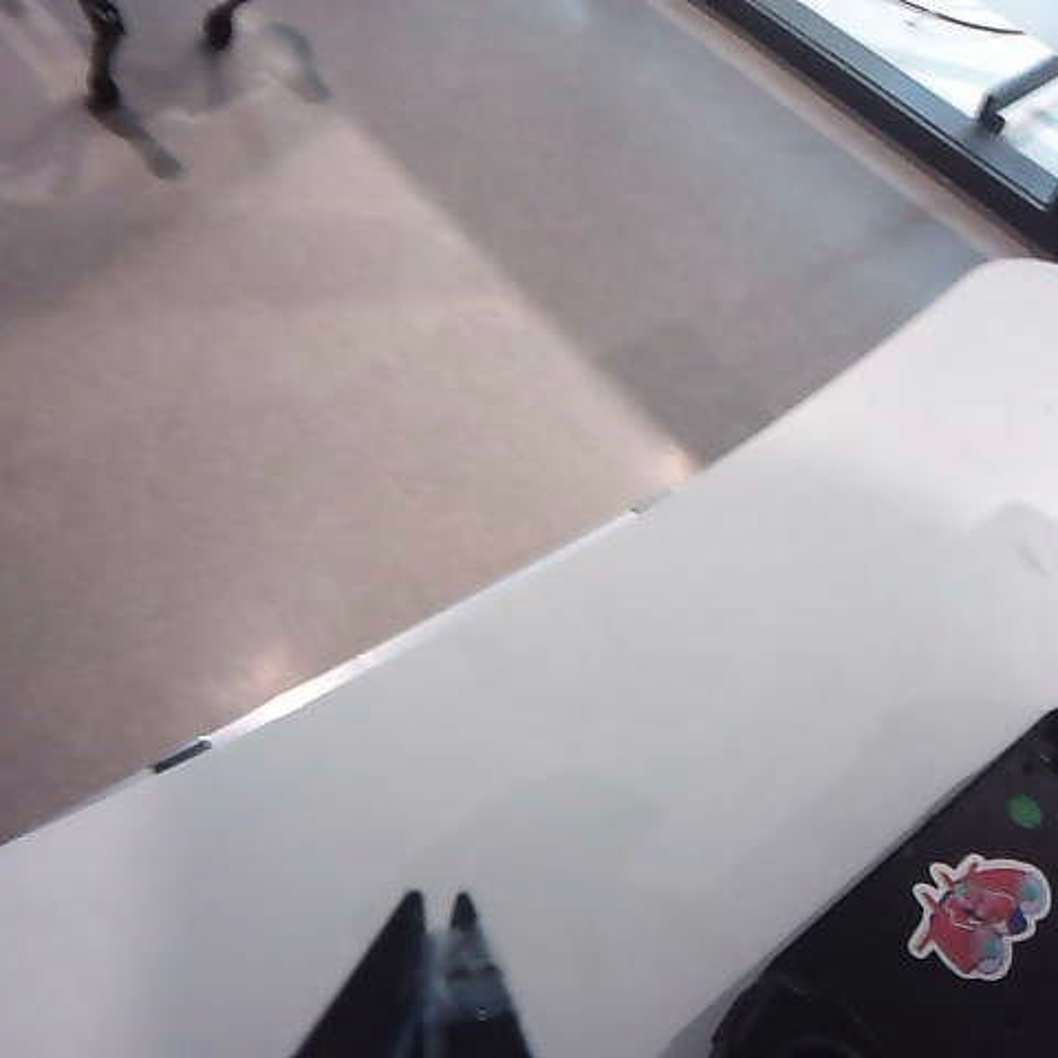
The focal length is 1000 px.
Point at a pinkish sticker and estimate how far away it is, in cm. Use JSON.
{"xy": [984, 904], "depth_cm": 30.9}
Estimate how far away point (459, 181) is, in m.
1.545
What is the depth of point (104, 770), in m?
1.041
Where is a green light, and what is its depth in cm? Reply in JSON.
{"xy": [1023, 810], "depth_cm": 32.6}
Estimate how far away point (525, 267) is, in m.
1.456
